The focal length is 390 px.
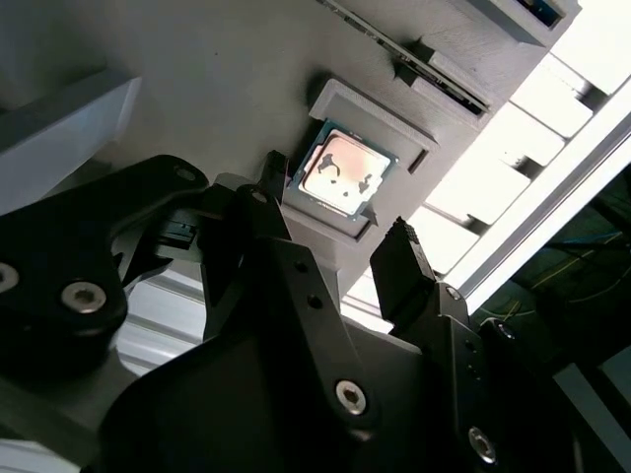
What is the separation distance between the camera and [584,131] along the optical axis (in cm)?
18.8

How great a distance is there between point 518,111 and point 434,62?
0.07 m

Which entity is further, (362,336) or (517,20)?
(517,20)

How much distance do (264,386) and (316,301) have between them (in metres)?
0.02

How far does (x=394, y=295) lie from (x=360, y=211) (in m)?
0.06

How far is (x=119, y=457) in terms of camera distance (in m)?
0.05

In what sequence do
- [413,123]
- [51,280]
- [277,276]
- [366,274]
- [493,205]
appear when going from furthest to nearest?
[366,274], [493,205], [413,123], [277,276], [51,280]

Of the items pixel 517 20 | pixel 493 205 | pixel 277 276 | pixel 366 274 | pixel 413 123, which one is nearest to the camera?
pixel 277 276

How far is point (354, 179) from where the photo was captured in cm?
17.6

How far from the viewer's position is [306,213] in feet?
0.62

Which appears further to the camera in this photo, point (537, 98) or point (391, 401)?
point (537, 98)

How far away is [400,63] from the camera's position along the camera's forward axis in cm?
16.1

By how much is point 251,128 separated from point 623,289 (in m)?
1.63

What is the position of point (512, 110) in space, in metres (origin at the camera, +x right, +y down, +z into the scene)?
(0.093, -0.058, 0.182)

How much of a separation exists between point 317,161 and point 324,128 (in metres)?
0.01

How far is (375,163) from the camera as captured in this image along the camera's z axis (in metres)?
0.17

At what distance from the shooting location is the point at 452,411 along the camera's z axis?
73 millimetres

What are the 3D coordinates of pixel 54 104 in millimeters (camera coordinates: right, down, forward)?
(-80, -40, 120)

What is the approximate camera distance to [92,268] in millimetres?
68

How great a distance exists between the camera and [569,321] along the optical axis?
1424 mm

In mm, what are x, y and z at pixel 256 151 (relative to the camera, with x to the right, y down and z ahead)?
(-27, -39, 182)

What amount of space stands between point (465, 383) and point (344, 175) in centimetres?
11.1

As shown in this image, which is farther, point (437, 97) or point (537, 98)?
point (537, 98)
